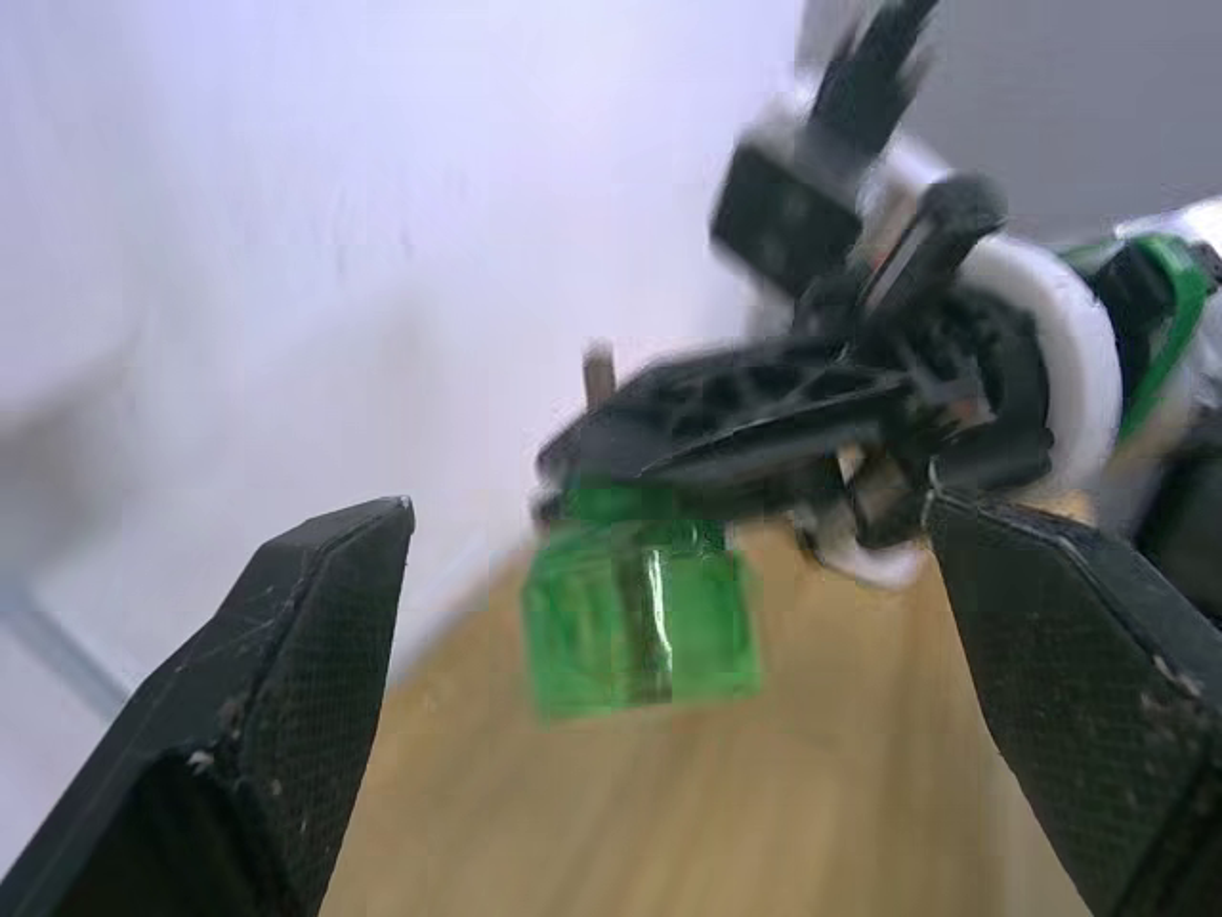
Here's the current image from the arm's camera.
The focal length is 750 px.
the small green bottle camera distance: 118 millimetres.
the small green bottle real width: 35 millimetres.
